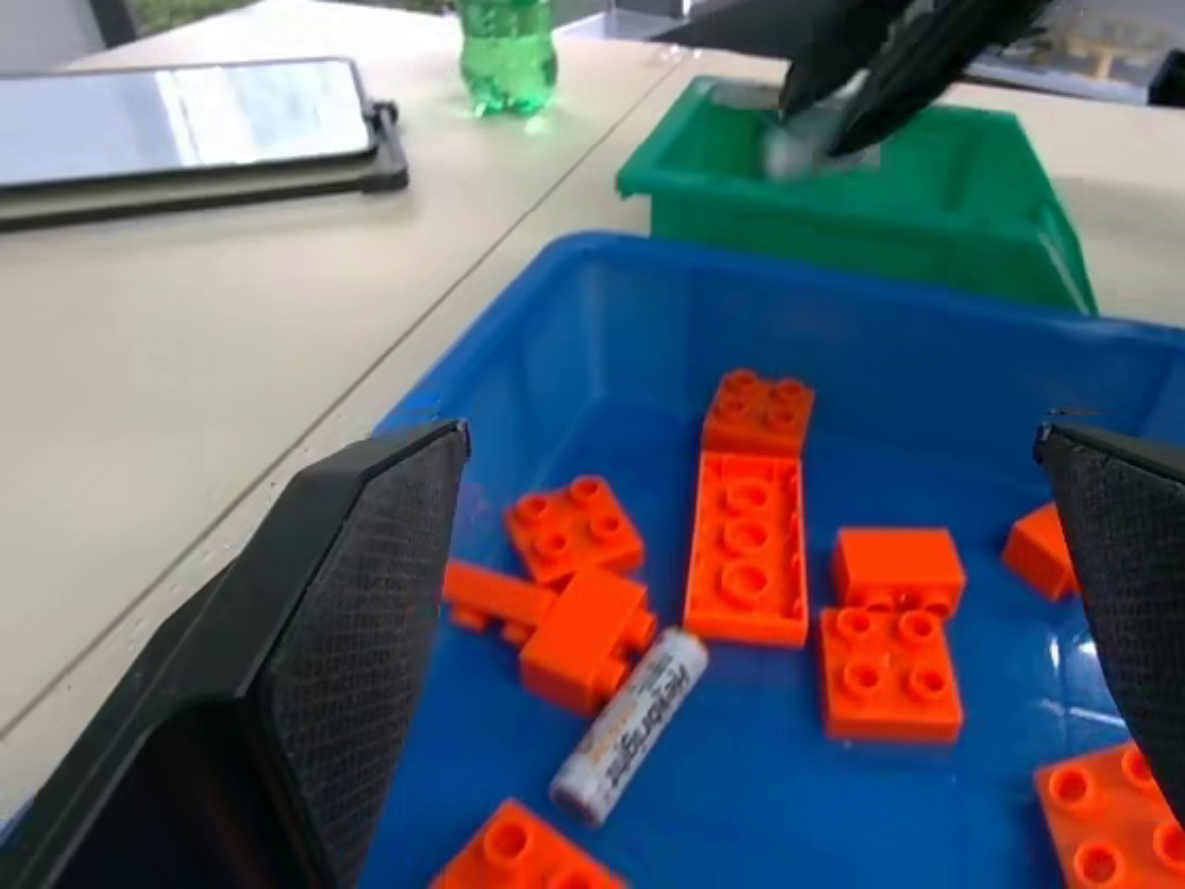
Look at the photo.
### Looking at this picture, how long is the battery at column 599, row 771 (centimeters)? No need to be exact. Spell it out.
Five centimetres.

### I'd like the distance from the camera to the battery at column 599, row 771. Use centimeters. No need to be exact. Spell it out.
Seventeen centimetres.

